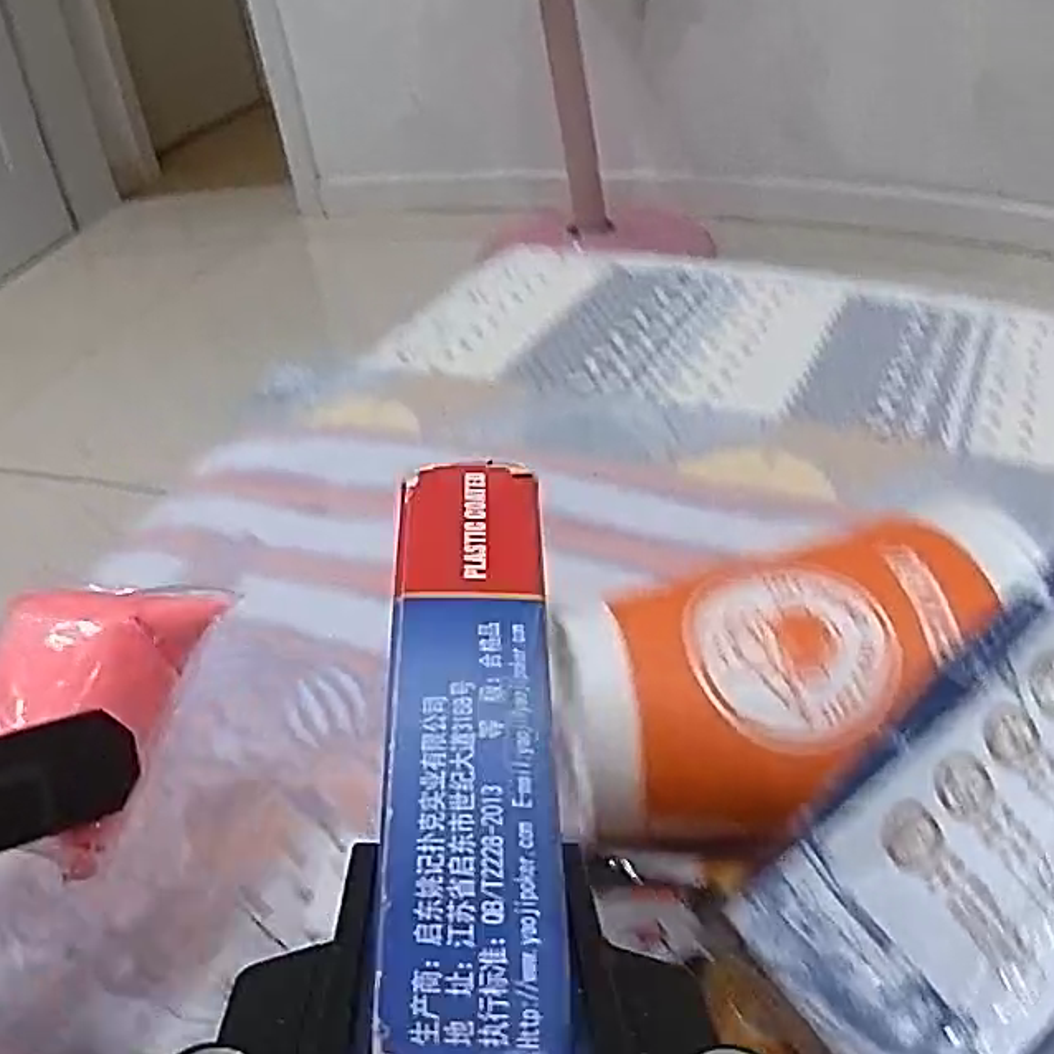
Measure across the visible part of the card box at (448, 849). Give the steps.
Real span ≈ 1.7 cm
Endpoints: (380, 849), (562, 849)
Apparent span = 562 − 380 = 182 px
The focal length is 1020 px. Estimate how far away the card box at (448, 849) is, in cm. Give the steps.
Distance from the camera = focal length × real span / apparent span = 1020 × 1.7 / 182 = 9.5 cm
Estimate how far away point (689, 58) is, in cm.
141.6
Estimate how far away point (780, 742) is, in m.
0.201
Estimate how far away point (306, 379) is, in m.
0.444
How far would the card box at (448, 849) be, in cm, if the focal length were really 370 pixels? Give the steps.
Distance from the camera = focal length × real span / apparent span = 370 × 1.7 / 182 = 3.5 cm
